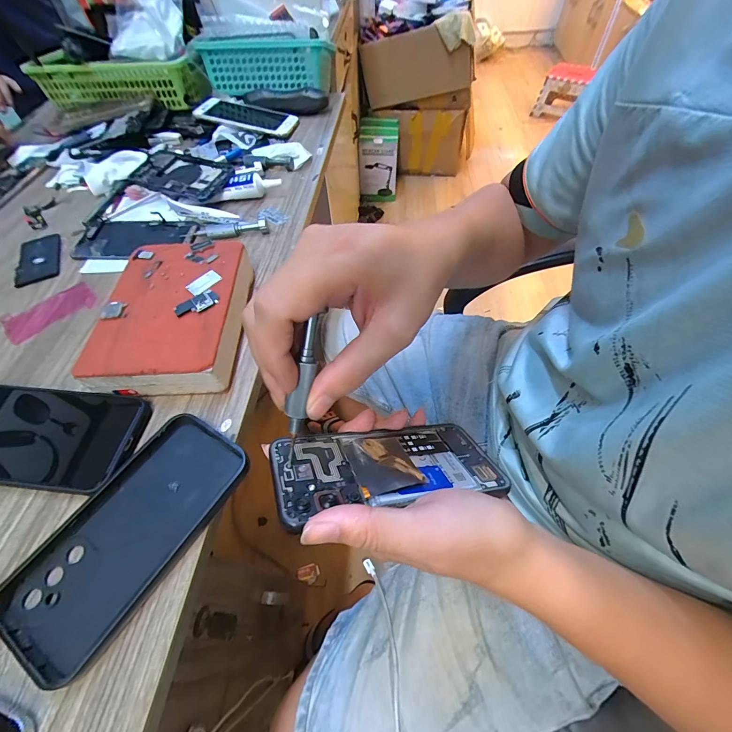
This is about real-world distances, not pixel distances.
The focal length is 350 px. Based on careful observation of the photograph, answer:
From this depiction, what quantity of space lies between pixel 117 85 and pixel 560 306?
2.690 ft

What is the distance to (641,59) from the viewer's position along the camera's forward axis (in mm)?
217

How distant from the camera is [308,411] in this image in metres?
0.20

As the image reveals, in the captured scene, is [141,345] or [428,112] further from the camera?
[428,112]

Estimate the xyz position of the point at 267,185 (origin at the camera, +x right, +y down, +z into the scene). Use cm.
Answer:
(-13.0, -23.9, 46.5)

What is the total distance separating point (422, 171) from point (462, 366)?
65.50 inches

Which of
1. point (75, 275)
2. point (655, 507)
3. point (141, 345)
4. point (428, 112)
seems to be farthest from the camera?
point (428, 112)

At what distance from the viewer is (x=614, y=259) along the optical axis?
251 mm

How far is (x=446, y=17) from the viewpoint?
126.6 centimetres

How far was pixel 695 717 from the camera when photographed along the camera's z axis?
0.644 ft

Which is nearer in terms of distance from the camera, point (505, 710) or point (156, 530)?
point (156, 530)

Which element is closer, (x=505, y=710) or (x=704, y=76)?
(x=704, y=76)

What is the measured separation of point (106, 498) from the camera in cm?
26.2

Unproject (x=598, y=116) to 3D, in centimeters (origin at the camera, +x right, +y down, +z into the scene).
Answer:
(17.7, -18.9, 26.7)

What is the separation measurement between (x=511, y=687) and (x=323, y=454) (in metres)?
0.28

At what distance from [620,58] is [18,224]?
68.8 cm

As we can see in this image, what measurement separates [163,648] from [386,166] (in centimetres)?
174.1

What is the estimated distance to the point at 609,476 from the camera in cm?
24.5

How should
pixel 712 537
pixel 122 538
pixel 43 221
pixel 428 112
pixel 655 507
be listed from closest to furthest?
pixel 712 537, pixel 655 507, pixel 122 538, pixel 43 221, pixel 428 112

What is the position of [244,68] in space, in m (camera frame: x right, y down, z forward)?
(-0.207, -0.506, 0.599)

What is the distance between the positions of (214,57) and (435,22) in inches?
44.91

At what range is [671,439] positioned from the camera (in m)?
0.20

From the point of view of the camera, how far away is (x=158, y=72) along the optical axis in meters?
0.60
